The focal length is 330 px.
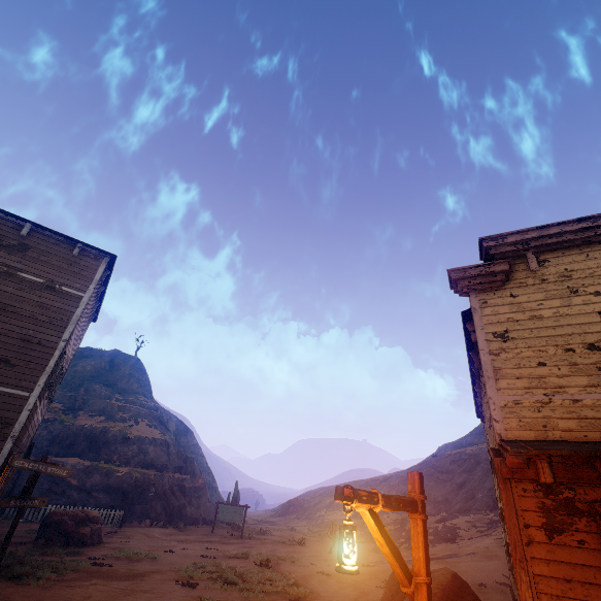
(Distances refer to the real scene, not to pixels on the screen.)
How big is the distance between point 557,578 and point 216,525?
33.6 metres

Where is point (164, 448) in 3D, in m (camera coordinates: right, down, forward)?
(-13.73, 15.05, 33.68)

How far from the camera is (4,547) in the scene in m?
9.72

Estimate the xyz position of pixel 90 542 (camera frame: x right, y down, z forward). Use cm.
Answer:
(-1016, 1175, 1619)

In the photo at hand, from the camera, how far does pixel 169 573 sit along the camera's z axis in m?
12.8

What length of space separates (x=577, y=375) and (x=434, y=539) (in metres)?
27.6

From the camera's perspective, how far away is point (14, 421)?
35.6 feet

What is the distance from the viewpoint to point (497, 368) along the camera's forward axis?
22.3 ft

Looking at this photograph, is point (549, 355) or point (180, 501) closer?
point (549, 355)

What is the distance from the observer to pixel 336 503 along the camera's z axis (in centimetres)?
4920

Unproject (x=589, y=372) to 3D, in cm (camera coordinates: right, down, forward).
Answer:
(543, 136, 607)

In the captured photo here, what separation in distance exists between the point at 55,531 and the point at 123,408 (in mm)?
26896

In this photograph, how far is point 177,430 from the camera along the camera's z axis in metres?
51.0

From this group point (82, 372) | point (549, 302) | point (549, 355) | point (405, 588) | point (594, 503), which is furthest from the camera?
point (82, 372)

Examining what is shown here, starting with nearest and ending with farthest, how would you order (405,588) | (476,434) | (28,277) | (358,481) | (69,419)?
(405,588), (28,277), (69,419), (476,434), (358,481)

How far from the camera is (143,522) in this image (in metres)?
24.6

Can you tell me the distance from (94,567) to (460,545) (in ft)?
73.5

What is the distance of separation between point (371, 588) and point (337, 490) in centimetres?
1546

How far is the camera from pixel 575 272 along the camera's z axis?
7082 mm

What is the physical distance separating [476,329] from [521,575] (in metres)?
4.58

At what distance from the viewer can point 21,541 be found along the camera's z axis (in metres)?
15.3

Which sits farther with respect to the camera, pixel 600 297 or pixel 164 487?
pixel 164 487

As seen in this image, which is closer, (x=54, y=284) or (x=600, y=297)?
(x=600, y=297)
